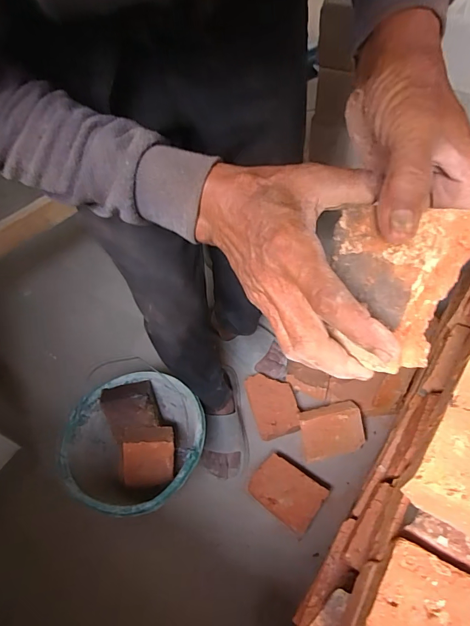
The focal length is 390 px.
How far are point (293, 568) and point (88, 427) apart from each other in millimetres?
489

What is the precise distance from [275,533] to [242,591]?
12.2cm

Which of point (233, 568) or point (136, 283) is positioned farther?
point (233, 568)

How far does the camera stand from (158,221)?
1.064ft

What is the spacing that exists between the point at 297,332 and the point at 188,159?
0.484 feet

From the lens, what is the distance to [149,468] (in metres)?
0.76

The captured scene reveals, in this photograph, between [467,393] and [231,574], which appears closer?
[467,393]

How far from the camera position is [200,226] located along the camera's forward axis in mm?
303

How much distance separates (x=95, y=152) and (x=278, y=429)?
672 mm

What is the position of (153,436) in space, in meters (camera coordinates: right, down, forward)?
(-0.158, 0.243, 0.749)

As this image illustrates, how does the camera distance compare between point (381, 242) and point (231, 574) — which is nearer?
point (381, 242)

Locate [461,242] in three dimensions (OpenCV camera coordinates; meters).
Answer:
(0.125, -0.038, 0.224)

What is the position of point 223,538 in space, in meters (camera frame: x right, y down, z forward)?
(-0.023, 0.456, 0.748)

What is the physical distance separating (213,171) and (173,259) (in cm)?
22.3

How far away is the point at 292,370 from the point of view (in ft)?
3.02

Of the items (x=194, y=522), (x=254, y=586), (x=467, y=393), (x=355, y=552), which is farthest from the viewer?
(x=194, y=522)

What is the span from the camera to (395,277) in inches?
9.21

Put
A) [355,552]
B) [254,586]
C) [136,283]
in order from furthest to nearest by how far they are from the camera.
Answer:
[254,586] > [136,283] > [355,552]

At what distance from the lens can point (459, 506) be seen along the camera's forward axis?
23.6 centimetres

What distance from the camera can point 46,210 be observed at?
36.54 inches

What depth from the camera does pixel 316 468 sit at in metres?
0.80

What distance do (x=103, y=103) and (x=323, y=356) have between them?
0.29 metres

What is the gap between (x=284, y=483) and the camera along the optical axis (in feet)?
2.47
